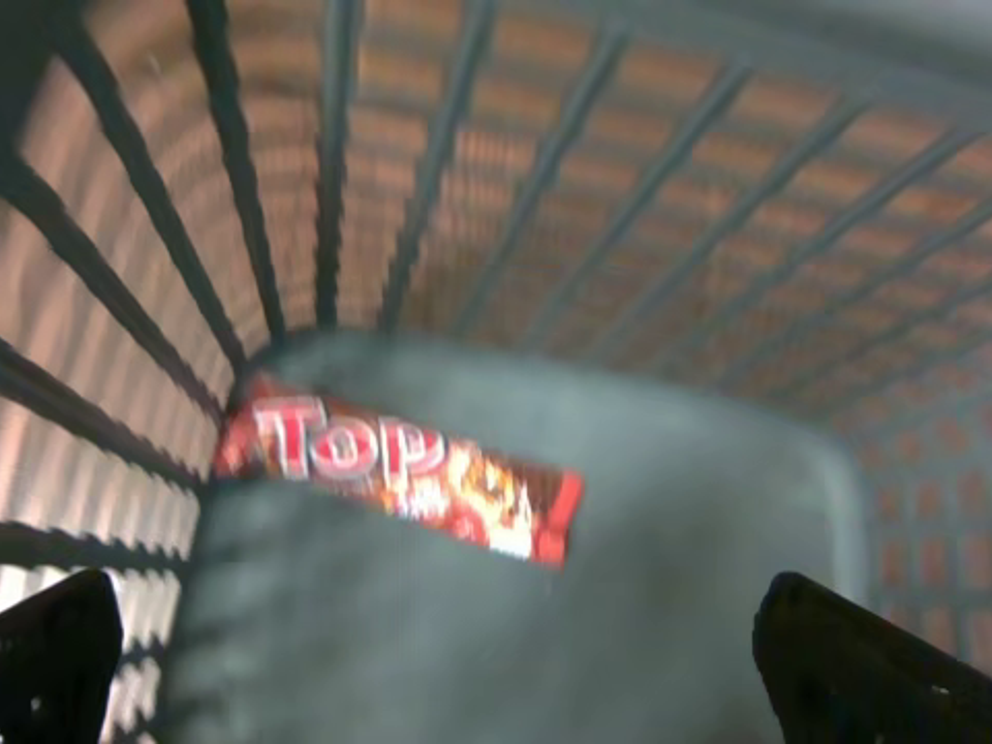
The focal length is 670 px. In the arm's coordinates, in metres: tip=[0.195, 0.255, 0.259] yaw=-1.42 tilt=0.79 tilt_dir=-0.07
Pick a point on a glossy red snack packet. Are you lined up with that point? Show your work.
Glossy red snack packet: at (499, 499)
Spot straight below the gripper: (319, 590)
Error right in the image ≈ 0.086 m
Error up in the image ≈ 0.045 m
Image right, in the arm's axes = (cos(yaw), sin(yaw)) = (cos(-1.42), sin(-1.42)) = (0.150, -0.989)
Image up, in the arm's axes = (-sin(yaw), cos(yaw)) = (0.989, 0.150)
Move = error right * image right + error up * image up = 0.086 * (0.150, -0.989) + 0.045 * (0.989, 0.150) = (0.057, -0.078) m
Goal = tip + move = (0.195, 0.255) + (0.057, -0.078) = (0.252, 0.177) m
Distance to move = sqrt(0.057^2 + (-0.078)^2) = 0.097 m
Lined up (within 0.02 m)? 0.097 >= 0.02, so no
